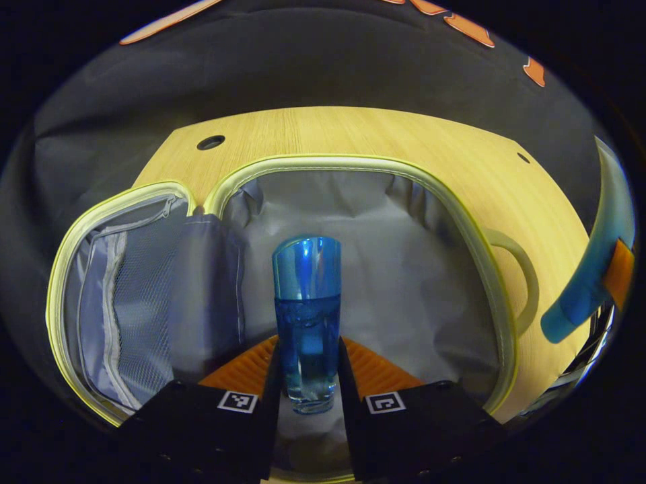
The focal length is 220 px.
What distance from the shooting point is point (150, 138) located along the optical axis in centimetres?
34.7

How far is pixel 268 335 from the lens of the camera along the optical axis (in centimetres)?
15.6

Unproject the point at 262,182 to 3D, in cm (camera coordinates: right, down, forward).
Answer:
(-5.7, -6.4, 19.1)

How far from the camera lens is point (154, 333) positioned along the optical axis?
0.12 meters

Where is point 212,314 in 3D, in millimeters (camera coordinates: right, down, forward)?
(-70, 53, 117)

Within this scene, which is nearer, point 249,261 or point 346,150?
point 249,261

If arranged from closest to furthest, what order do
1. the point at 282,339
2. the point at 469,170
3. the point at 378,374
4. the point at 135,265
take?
the point at 378,374 < the point at 282,339 < the point at 135,265 < the point at 469,170

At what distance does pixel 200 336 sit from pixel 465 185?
38.3 cm

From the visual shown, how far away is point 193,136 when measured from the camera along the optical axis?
34.0 centimetres

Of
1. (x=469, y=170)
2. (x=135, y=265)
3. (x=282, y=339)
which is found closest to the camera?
(x=282, y=339)

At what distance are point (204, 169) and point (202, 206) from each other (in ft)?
0.59

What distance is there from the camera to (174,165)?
289 millimetres

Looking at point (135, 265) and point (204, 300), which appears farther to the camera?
point (135, 265)

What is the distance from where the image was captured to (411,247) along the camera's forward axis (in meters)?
0.20

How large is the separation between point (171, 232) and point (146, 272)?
51mm

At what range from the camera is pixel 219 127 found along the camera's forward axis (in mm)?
355

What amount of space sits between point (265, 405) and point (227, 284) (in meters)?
0.11

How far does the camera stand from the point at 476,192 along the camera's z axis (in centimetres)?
26.8

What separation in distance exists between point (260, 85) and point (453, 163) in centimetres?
41.0

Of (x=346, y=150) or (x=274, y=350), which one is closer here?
(x=274, y=350)

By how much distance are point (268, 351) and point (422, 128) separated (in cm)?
50.8

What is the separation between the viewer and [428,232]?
0.20m

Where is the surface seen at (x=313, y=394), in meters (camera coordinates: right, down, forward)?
(-0.004, 0.114, 0.108)
